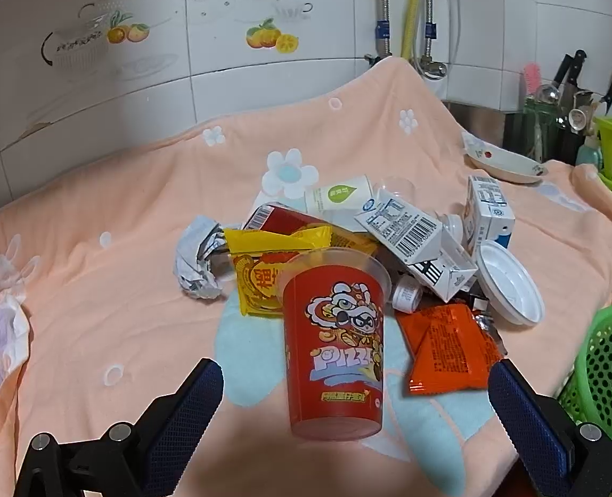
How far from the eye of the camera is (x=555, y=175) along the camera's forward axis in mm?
540

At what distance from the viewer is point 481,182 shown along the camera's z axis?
36.2 cm

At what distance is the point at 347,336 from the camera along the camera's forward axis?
0.191m

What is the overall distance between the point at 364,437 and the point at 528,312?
0.620 ft

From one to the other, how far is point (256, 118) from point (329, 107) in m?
0.144

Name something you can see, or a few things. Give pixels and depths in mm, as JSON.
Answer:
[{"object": "peach-towelled worktop", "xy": [103, 309], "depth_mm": 333}, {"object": "red printed plastic cup", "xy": [335, 347], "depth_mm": 186}]

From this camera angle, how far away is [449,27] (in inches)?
25.34

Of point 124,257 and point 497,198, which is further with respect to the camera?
point 124,257

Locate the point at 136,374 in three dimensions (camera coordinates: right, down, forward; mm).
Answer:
(-158, 109, 254)

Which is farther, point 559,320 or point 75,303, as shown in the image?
point 75,303

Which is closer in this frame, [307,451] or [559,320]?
[307,451]

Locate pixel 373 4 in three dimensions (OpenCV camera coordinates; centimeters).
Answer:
(11.6, -51.2, 53.6)

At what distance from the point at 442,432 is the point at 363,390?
7.7 cm

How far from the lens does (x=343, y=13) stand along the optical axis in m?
0.519

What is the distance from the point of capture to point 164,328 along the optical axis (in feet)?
0.992

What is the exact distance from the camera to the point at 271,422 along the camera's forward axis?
0.692ft

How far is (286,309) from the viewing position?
22.9cm

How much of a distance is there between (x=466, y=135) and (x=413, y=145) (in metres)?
0.183
